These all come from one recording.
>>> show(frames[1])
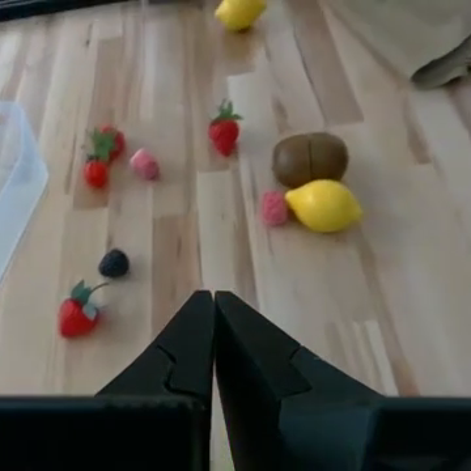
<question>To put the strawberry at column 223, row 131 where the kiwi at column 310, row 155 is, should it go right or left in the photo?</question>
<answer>right</answer>
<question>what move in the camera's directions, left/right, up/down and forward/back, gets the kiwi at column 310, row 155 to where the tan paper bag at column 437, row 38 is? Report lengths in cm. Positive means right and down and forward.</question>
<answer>(+16.7, -14.5, +9.6)</answer>
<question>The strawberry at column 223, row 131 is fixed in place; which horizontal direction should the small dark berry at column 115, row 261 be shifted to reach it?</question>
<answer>right</answer>
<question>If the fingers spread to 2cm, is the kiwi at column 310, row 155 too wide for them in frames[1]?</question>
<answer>yep</answer>
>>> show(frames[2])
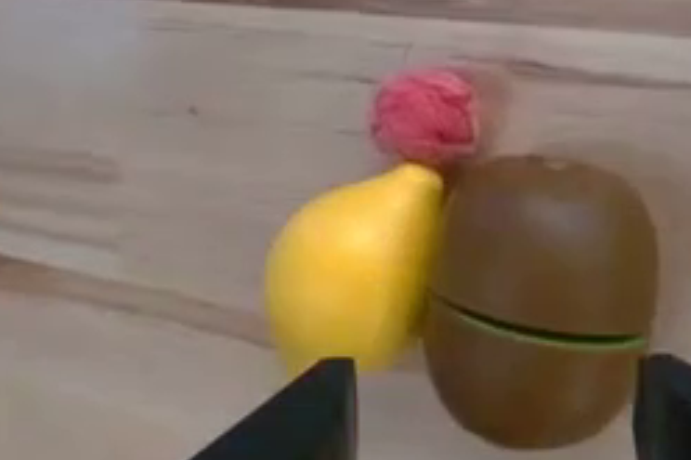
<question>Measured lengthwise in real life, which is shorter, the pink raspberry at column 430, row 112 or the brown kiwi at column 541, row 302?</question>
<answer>pink raspberry</answer>
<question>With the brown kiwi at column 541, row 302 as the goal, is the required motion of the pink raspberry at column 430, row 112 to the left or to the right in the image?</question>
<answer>right</answer>
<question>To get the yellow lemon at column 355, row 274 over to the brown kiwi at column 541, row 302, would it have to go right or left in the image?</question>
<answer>right</answer>
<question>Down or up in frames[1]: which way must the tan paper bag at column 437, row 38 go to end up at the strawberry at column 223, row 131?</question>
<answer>down</answer>
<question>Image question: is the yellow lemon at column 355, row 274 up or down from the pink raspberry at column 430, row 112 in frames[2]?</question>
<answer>down</answer>
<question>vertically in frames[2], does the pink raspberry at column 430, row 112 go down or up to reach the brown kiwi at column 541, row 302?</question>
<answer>down</answer>
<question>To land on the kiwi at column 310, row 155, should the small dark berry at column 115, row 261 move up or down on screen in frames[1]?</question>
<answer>up</answer>
